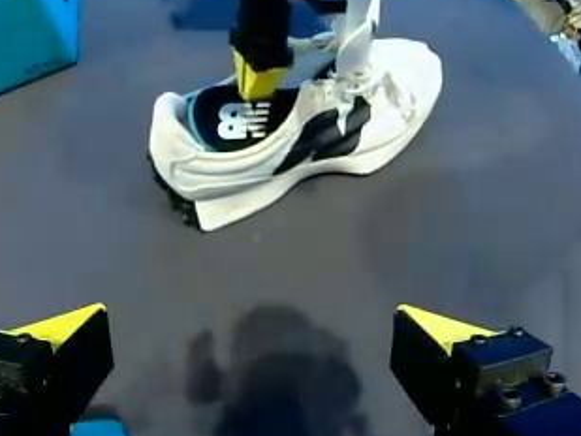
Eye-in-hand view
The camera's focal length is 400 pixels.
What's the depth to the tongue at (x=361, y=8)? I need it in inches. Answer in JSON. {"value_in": 9.8}
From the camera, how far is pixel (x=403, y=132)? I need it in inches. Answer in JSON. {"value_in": 13.4}
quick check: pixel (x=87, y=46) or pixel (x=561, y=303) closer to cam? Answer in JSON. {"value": "pixel (x=561, y=303)"}
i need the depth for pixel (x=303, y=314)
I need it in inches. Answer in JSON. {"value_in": 12.5}
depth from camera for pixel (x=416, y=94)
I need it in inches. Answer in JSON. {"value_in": 13.0}
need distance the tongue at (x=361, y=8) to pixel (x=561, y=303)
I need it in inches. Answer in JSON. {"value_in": 12.7}
